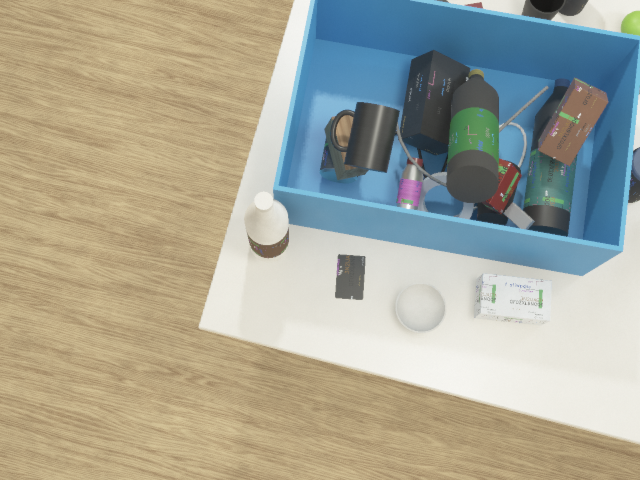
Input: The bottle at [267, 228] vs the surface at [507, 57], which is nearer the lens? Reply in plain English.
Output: Closer: the bottle at [267, 228]
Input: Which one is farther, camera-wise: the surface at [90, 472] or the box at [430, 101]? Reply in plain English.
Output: Looks like the surface at [90, 472].
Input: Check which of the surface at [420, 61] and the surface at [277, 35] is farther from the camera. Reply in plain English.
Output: Looks like the surface at [277, 35].
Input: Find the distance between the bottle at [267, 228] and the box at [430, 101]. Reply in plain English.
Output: Around 0.42 m, point to point.
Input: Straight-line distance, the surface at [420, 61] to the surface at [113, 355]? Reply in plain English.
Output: Around 1.34 m.
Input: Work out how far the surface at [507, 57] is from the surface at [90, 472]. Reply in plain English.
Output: Estimated: 1.61 m.
